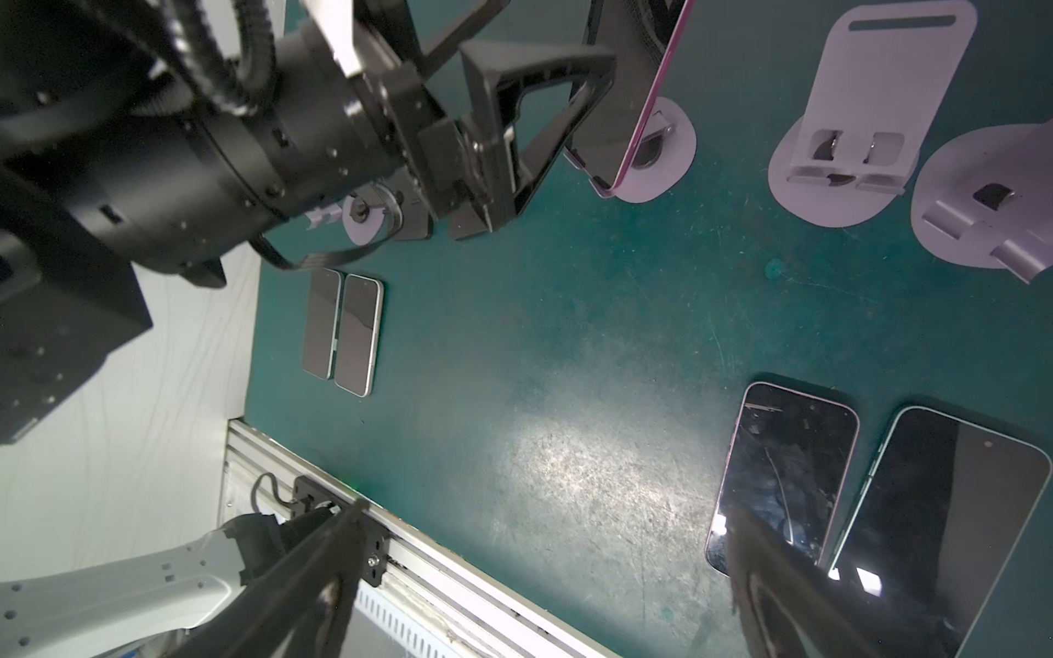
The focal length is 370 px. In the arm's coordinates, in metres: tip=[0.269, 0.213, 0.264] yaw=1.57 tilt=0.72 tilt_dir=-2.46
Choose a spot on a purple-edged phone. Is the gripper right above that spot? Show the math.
Purple-edged phone: at (638, 28)
Where the gripper would land: (684, 401)
Gap right in the picture ≈ -0.003 m
Gap up in the picture ≈ 0.220 m
Picture right, in the arm's axes = (cos(yaw), sin(yaw)) = (cos(1.57), sin(1.57)) = (0.001, 1.000)
Picture up, in the arm's axes = (-sin(yaw), cos(yaw)) = (-1.000, 0.001)
Move = gap right × picture right + gap up × picture up = -0.003 × (0.001, 1.000) + 0.220 × (-1.000, 0.001) = (-0.220, -0.003) m
Goal = tip + move = (0.269, 0.213) + (-0.220, -0.003) = (0.049, 0.210) m
Length of the move = √((-0.220)² + (-0.003)²) = 0.220 m
Lined up (within 0.02 m)? 0.220 ≥ 0.02, so no
